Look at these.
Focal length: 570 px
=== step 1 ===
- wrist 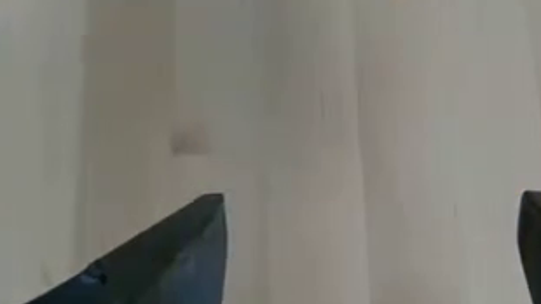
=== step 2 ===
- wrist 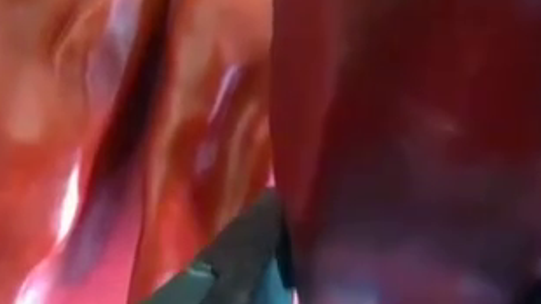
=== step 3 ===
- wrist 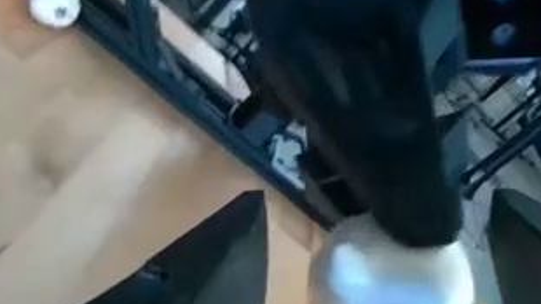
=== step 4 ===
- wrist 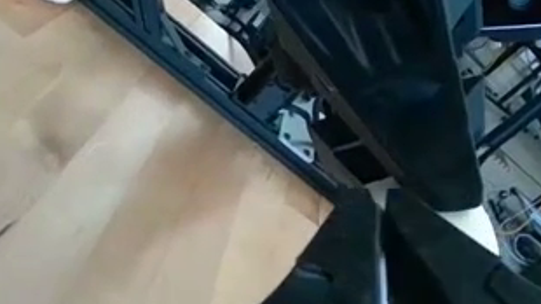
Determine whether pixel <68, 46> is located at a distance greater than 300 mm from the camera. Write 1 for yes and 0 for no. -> 1
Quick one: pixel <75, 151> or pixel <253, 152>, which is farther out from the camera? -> pixel <253, 152>
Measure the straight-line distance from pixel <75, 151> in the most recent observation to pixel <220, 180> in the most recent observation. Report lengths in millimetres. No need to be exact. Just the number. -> 147
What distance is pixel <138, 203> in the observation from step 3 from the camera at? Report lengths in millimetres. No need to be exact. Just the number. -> 480
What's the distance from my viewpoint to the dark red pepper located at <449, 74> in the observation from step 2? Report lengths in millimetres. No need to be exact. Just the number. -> 61
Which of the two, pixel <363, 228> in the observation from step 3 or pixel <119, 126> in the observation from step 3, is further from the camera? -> pixel <119, 126> in the observation from step 3
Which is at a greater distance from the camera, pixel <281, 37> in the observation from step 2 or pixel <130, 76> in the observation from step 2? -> pixel <130, 76> in the observation from step 2
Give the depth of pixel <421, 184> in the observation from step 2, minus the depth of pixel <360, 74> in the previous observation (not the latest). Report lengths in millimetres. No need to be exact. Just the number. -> -82
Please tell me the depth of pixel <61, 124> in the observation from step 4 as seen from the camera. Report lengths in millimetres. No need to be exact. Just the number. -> 454
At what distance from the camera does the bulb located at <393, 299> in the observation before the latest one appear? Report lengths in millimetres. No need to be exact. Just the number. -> 121
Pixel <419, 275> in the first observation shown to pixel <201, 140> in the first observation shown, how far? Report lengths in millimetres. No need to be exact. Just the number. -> 124
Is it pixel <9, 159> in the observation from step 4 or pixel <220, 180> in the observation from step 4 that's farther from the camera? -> pixel <220, 180> in the observation from step 4
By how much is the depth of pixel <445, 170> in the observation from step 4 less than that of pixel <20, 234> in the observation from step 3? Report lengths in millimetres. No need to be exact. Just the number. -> 253
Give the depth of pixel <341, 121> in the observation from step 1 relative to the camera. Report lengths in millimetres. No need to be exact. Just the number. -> 284
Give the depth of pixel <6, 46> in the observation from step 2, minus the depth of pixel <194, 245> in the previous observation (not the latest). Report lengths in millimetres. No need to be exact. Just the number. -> 21
